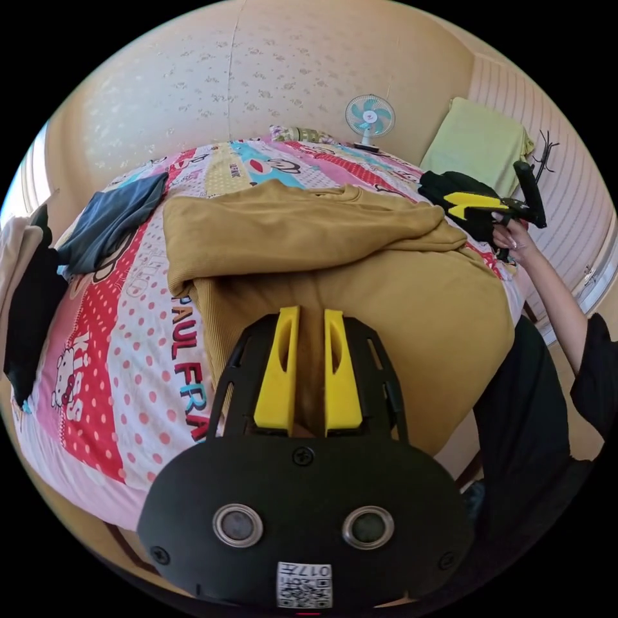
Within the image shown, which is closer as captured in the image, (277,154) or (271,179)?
(271,179)

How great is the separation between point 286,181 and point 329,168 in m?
0.284

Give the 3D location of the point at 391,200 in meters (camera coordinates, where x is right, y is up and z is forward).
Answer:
(0.207, 0.298, 0.392)

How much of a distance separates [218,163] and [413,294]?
83.1 centimetres

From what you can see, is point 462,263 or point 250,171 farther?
point 250,171

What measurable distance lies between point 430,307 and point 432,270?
79mm

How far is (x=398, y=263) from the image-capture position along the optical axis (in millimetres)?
237

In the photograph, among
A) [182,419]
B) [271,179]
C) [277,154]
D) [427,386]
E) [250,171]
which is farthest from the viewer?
[277,154]

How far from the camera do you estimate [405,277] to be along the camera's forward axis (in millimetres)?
223

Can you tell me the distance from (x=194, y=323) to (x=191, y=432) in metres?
0.102

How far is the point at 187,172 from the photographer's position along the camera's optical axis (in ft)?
1.515

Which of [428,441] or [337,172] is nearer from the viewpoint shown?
[428,441]

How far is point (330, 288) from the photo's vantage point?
0.205 m

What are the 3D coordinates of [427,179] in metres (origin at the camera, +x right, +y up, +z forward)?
(0.503, 0.595, 0.565)

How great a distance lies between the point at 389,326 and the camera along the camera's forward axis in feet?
0.594

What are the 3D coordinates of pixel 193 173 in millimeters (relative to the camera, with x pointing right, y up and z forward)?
(-425, 506, 447)

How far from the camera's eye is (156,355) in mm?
136

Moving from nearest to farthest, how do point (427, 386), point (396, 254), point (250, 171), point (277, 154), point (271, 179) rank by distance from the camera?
point (427, 386) < point (396, 254) < point (271, 179) < point (250, 171) < point (277, 154)

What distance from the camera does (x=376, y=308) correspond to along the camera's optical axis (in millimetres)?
193

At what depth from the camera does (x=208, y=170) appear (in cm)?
45.4

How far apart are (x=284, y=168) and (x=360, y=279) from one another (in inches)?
21.73

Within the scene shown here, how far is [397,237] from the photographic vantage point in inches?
10.01

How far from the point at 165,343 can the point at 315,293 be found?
0.165m
